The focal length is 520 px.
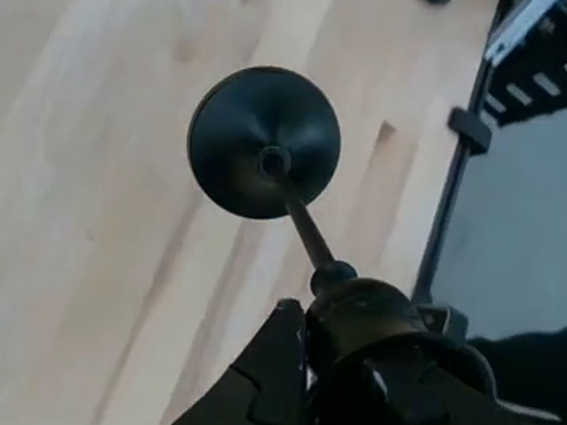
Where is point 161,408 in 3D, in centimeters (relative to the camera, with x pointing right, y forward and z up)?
(-9.0, 37.6, -14.4)

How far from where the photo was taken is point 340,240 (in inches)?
18.51

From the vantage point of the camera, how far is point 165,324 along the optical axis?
385mm

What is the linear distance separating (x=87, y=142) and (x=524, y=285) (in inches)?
74.08

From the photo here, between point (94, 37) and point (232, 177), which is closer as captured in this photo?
point (232, 177)

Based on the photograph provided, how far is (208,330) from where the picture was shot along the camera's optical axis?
40.1 centimetres

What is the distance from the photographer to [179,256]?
39.6 cm

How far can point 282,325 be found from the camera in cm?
9.0

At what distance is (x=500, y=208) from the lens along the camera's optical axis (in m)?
1.899

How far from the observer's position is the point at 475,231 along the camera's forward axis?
1.827 meters

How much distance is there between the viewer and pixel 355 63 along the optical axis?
0.501 m

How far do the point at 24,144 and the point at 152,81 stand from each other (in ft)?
0.349

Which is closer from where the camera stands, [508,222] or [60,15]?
[60,15]

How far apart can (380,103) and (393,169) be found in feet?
0.213

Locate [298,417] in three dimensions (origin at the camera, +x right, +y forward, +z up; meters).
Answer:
(0.002, 0.062, -0.025)

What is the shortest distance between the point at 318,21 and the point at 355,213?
0.180m

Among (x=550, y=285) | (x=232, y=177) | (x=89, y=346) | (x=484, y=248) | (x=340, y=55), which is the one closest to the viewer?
(x=232, y=177)

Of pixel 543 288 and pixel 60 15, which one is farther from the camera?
pixel 543 288

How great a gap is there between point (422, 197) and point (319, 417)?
45.9 centimetres

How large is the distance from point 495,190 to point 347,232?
1.582 m

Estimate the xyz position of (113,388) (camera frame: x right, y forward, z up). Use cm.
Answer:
(-12.1, 36.1, -12.5)

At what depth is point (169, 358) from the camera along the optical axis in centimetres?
38.3

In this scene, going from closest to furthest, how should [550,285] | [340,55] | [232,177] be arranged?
[232,177], [340,55], [550,285]
